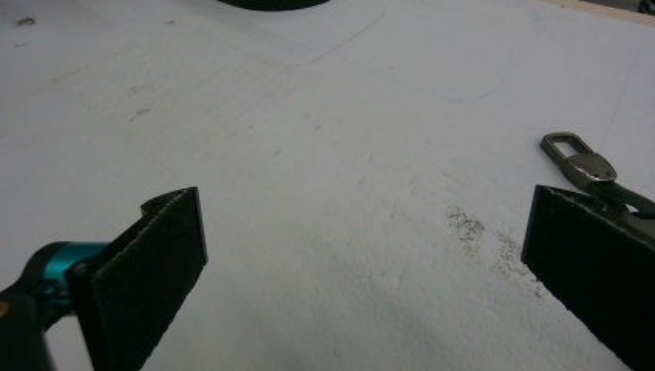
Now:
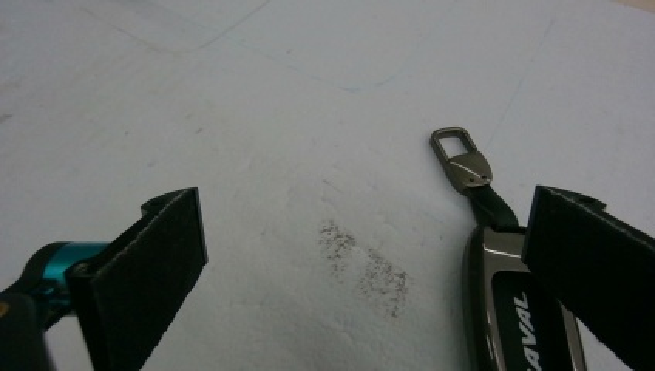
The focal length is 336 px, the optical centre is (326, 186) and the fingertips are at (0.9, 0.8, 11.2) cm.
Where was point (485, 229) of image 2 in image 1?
[626, 215]
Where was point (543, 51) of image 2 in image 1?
[636, 74]
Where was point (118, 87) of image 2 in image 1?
[239, 90]
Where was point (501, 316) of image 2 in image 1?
out of view
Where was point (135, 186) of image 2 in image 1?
[264, 170]
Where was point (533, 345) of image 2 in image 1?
out of view
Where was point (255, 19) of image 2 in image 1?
[355, 42]
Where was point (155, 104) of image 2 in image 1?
[274, 105]
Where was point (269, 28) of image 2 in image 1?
[369, 49]
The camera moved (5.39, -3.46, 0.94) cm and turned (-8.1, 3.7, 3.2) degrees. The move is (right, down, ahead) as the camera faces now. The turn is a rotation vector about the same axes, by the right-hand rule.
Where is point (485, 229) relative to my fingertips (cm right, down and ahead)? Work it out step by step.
Same point in image 1: (626, 215)
Lens distortion: small
Corrected for the turn = (626, 215) rotated by (8.1, -3.7, -3.2) degrees = (589, 152)
Shift in x = 589 - 485 = 104 px
Pixels from centre = 589 - 326 = 263 px
Depth = (focal length × move right - pixels from centre × move ahead) / shift = (336 × 5.39 - 263 × 0.94) / 104 = (1811.04 - 247.22) / 104 = 1563.82 / 104 = 15.0 cm
Right of the camera = (x - centre x) × depth / focal length = (485 - 326) × 15.0 / 336 = 7.1 cm
Down from the camera = (y - centre y) × depth / focal length = (229 - 186) × 15.0 / 336 = 1.9 cm
From the fingertips = (right, down, depth) - fingertips = (7.1, 1.9, 15.0) - (0.9, 0.8, 11.2) = (6.2, 1.1, 3.8) cm
Between the fingers? no
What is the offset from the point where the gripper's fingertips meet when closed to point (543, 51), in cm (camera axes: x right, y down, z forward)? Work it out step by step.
Same point in image 1: (636, 74)
Lens distortion: small
Corrected for the turn = (636, 74) rotated by (8.1, -3.7, -3.2) degrees = (607, 9)
Shift in x = 607 - 543 = 64 px
Pixels from centre = 607 - 326 = 281 px
Depth = (focal length × move right - pixels from centre × move ahead) / shift = (336 × 5.39 - 281 × 0.94) / 64 = (1811.04 - 264.14) / 64 = 1546.9 / 64 = 24.2 cm
Right of the camera ≈ 15.8 cm
Down from the camera ≈ -9.8 cm
From the fingertips = (right, down, depth) - fingertips = (15.8, -9.8, 24.2) - (0.9, 0.8, 11.2) = (14.9, -10.6, 13.0) cm
Between the fingers? no
